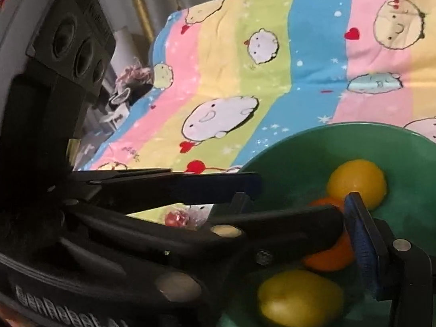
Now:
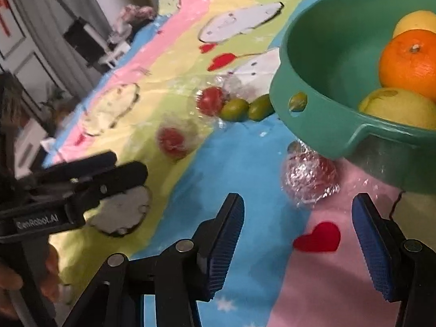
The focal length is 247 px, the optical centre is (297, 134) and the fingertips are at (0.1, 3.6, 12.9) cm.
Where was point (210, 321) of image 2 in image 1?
out of view
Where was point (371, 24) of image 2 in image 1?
[314, 167]
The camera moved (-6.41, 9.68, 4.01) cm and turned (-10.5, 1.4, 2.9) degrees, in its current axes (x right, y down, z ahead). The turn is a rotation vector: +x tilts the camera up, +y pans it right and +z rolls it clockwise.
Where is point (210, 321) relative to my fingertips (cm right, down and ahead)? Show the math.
In image 1: out of view, so can't triangulate
Depth by eye ≈ 11.0 cm
Right of the camera ≈ -5.2 cm
Down from the camera ≈ 11.2 cm
From the fingertips = (right, down, depth) - fingertips = (-5.2, 11.2, 11.0) - (0.1, 3.6, 12.9) = (-5.3, 7.6, -1.9) cm
Would the fingertips close on that exact spot? no
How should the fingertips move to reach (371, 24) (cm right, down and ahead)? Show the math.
In image 1: (314, 167)
Lens distortion: too large to triangulate
Depth by eye ≈ 22.0 cm
Right of the camera ≈ 7.4 cm
Down from the camera ≈ -10.9 cm
From the fingertips = (right, down, depth) - fingertips = (7.4, -10.9, 22.0) - (0.1, 3.6, 12.9) = (7.3, -14.5, 9.1) cm
Would the fingertips close on that exact spot? no
